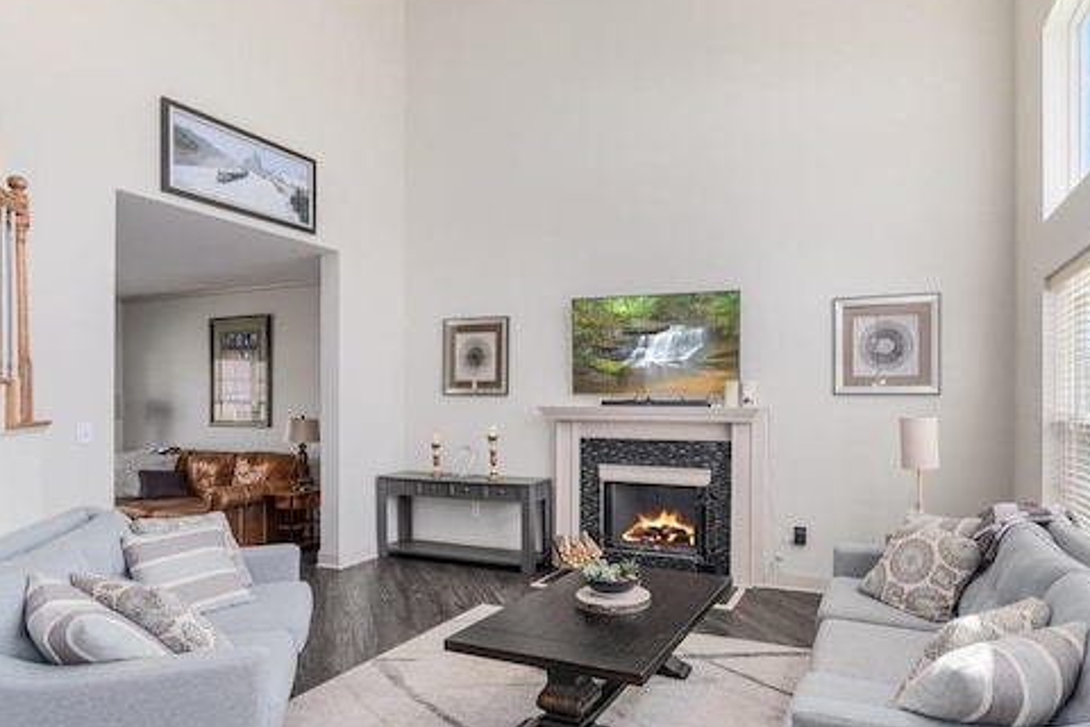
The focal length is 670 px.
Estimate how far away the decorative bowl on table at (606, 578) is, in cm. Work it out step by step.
Edges: (581, 575), (639, 575)
Actual size ≈ 25.9 cm
Size in pixels = 639 − 581 = 58 px
Distance = focal length × actual size ÷ size in pixels = 670 × 25.9 ÷ 58 = 299.2 cm
